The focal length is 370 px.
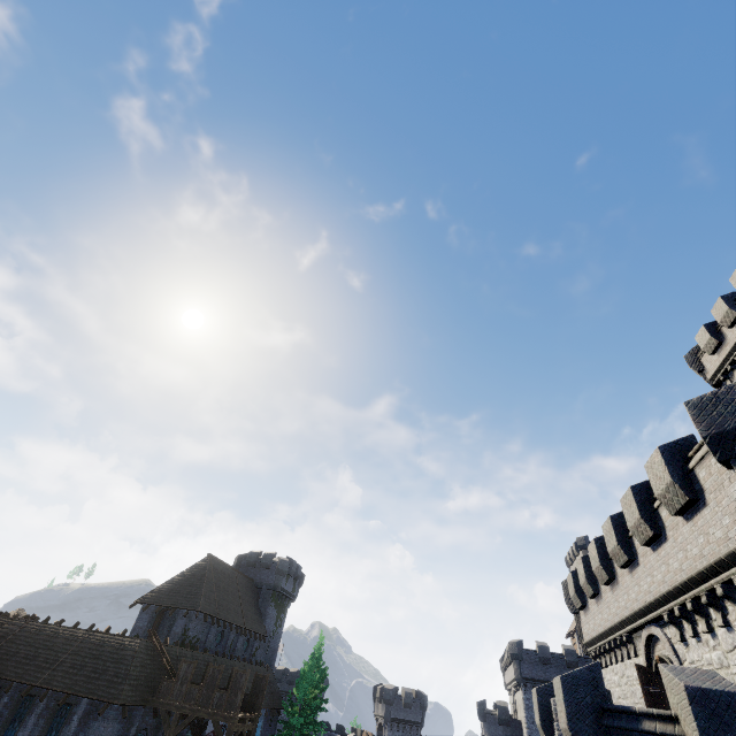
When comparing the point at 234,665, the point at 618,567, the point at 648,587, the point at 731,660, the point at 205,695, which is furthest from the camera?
the point at 234,665

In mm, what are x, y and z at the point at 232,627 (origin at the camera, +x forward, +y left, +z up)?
(37812, 13884, -26646)

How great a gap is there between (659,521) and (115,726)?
105ft

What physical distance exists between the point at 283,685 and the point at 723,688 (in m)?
75.4

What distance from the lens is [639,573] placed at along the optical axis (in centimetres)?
1488

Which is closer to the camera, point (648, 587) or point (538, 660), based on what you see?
point (648, 587)

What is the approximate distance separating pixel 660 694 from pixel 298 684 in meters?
39.7

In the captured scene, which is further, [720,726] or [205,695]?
[205,695]

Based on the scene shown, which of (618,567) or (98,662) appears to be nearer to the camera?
(618,567)

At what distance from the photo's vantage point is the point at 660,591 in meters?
13.3

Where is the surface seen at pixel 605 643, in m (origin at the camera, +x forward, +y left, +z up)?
(19.19, -12.38, -14.36)

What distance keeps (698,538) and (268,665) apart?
4895 cm

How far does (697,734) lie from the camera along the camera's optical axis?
8594 millimetres

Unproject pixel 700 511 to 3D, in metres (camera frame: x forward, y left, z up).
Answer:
(10.90, -9.86, -4.24)

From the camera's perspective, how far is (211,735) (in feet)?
78.8

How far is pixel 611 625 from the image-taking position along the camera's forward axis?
58.9 ft

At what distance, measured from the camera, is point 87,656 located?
25297 mm

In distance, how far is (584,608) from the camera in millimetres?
22062

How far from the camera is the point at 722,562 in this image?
1008 centimetres

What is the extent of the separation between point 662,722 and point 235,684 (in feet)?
79.0

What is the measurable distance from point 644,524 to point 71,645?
36.5 metres

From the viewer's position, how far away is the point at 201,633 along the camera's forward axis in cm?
3425

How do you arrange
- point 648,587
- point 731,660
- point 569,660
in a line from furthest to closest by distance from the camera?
point 569,660
point 648,587
point 731,660
